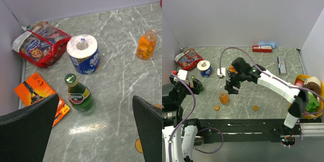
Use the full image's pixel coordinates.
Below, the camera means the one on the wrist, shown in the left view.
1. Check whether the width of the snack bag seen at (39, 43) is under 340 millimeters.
yes
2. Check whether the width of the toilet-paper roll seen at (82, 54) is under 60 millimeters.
no
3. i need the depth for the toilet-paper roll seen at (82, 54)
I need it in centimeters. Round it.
around 42 centimeters
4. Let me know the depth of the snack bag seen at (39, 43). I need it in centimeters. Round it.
around 51 centimeters
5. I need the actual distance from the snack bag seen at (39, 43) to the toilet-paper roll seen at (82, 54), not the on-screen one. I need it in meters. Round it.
around 0.21 meters
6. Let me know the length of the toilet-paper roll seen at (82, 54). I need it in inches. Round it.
around 6 inches
